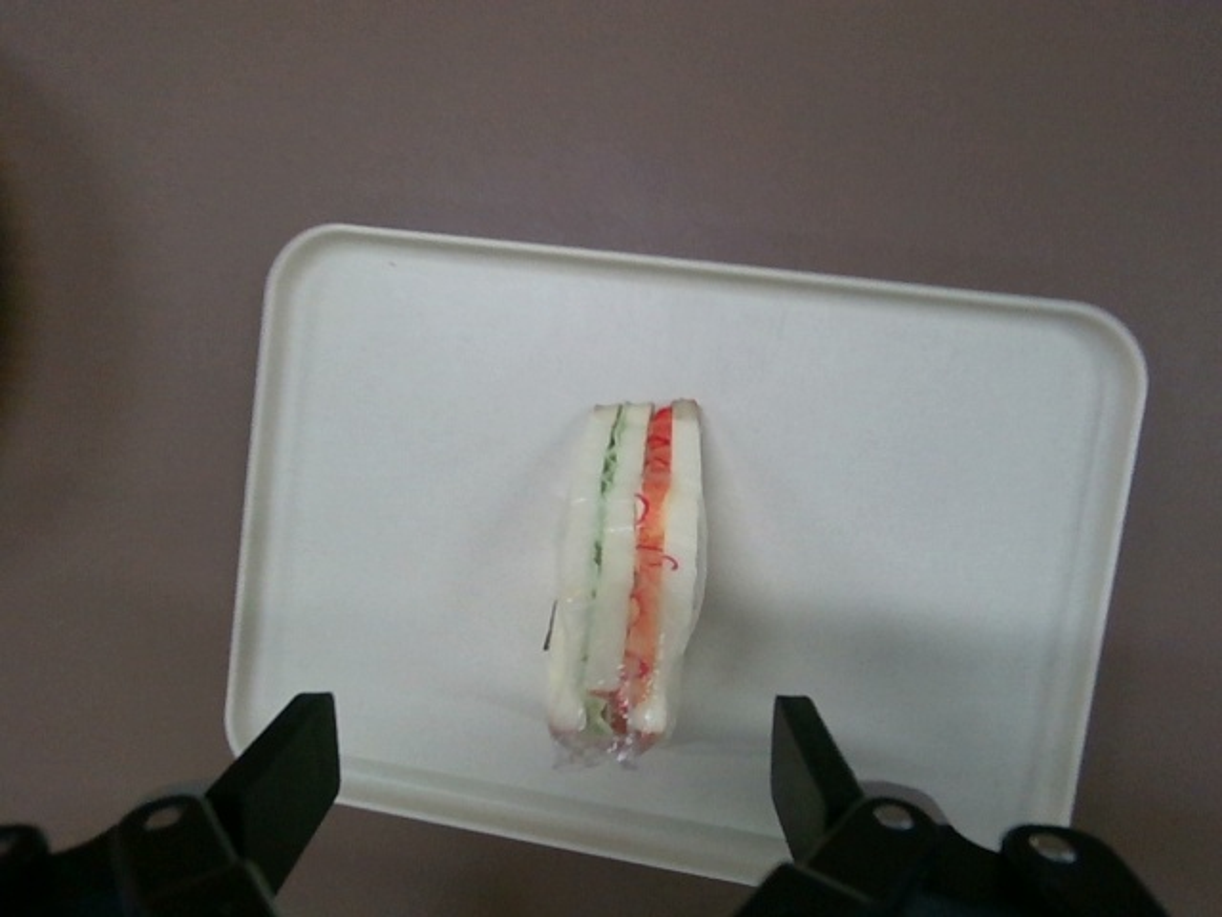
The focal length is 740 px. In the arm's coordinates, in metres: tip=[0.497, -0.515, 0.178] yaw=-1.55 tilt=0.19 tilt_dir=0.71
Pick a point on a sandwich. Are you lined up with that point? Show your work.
Sandwich: pixel (625, 568)
Going straight down, the gripper lands at: (610, 617)
Gap right in the picture ~ 0.004 m
Gap up in the picture ~ 0.015 m
Picture right, in the arm's axes = (cos(yaw), sin(yaw)) = (cos(-1.55), sin(-1.55)) = (0.021, -1.000)
Picture up, in the arm's axes = (-sin(yaw), cos(yaw)) = (1.000, 0.021)
Move = gap right * picture right + gap up * picture up = 0.004 * (0.021, -1.000) + 0.015 * (1.000, 0.021) = (0.015, -0.004) m
New position = tip + move = (0.497, -0.515) + (0.015, -0.004) = (0.512, -0.519) m
Length of the move = sqrt(0.015**2 + (-0.004)**2) = 0.016 m
Lined up (within 0.02 m)? 0.016 < 0.02, so yes
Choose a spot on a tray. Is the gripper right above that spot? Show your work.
Tray: pixel (898, 499)
Going straight down, the gripper lands at: (610, 617)
Gap right in the picture ~ 0.116 m
Gap up in the picture ~ 0.035 m
Picture right, in the arm's axes = (cos(yaw), sin(yaw)) = (cos(-1.55), sin(-1.55)) = (0.021, -1.000)
Picture up, in the arm's axes = (-sin(yaw), cos(yaw)) = (1.000, 0.021)
Move = gap right * picture right + gap up * picture up = 0.116 * (0.021, -1.000) + 0.035 * (1.000, 0.021) = (0.037, -0.115) m
New position = tip + move = (0.497, -0.515) + (0.037, -0.115) = (0.534, -0.630) m
Length of the move = sqrt(0.037**2 + (-0.115)**2) = 0.121 m
Lined up (within 0.02 m)? 0.121 >= 0.02, so no
